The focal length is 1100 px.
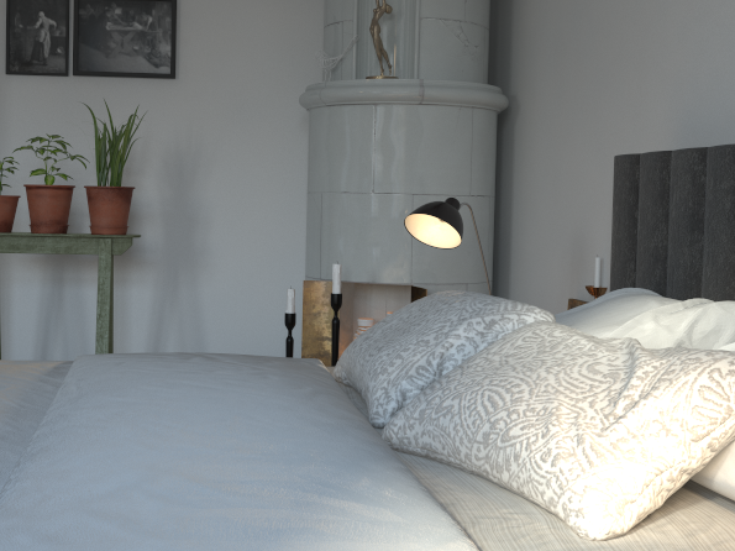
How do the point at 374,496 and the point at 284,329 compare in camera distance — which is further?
the point at 284,329

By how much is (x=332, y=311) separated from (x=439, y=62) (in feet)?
3.16

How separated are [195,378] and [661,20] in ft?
5.70

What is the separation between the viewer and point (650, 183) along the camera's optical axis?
2569 mm

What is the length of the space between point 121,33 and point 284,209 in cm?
98

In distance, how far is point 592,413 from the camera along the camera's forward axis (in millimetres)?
1453

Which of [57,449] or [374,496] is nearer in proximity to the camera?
[374,496]

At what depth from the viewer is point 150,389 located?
171 cm

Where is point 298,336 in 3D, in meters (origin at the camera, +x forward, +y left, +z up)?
(4.59, 0.29, -0.26)

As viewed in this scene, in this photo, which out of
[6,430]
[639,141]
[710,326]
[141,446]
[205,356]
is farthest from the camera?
[639,141]

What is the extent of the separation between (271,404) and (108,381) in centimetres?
34

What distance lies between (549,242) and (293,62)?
1407mm

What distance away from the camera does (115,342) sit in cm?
447

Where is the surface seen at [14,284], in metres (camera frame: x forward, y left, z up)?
(4.39, 1.44, -0.04)

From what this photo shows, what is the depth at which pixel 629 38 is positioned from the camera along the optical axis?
123 inches

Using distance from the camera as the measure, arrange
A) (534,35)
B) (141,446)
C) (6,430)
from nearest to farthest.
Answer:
(141,446) < (6,430) < (534,35)

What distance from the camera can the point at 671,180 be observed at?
97.4 inches

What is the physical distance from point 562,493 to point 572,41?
247cm

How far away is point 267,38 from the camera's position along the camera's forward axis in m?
4.48

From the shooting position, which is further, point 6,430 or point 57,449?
point 6,430

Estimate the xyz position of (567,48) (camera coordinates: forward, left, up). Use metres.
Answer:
(3.61, -0.65, 0.74)

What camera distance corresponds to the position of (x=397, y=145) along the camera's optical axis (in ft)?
12.5

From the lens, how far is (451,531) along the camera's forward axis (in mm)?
1235
